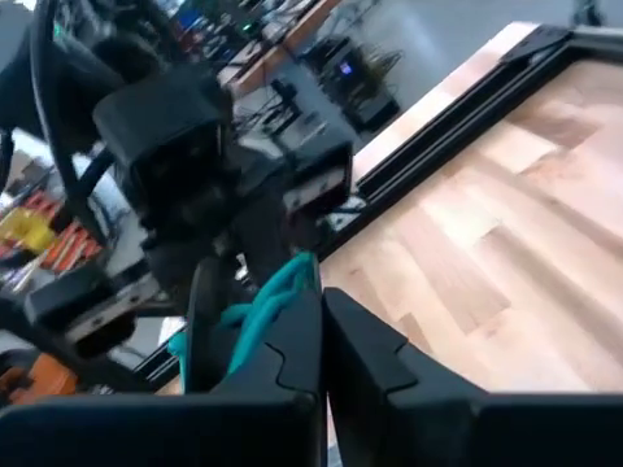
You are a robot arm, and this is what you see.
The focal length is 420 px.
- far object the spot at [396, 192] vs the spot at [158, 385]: The spot at [158, 385].
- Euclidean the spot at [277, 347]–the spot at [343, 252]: 18.5 inches.
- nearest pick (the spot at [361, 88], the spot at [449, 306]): The spot at [449, 306].
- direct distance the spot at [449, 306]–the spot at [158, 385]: 18.0 inches.
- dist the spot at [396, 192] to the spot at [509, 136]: 5.4 inches.
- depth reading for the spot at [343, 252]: 21.2 inches.
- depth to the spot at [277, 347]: 2.7 inches.
